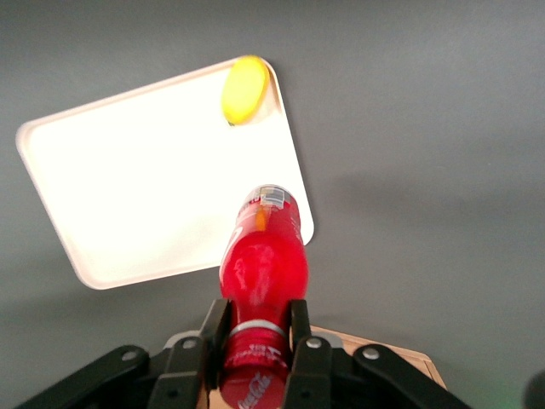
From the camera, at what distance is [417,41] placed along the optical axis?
386 mm

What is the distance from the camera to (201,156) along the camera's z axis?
44.1 centimetres

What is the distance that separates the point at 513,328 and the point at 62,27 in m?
0.749

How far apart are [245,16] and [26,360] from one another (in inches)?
25.27

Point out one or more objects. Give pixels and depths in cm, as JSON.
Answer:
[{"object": "bottle", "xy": [262, 265], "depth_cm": 16.3}]

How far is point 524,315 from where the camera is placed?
482 mm

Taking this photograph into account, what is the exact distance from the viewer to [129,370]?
100 millimetres

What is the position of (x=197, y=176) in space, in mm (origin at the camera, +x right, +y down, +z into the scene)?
(-107, -39, 448)

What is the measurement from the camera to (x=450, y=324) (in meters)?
0.492

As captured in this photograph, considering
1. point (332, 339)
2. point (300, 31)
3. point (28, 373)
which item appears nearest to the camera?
point (332, 339)

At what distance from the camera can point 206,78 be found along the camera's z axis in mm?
413

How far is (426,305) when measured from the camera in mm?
485

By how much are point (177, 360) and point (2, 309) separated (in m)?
0.604

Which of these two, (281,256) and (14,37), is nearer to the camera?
(281,256)

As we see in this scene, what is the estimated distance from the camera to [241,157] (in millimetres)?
438

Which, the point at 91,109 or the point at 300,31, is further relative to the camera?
the point at 91,109

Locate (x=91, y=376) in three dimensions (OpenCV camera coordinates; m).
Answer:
(-0.054, 0.050, 0.095)

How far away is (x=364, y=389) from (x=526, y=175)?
1.492ft
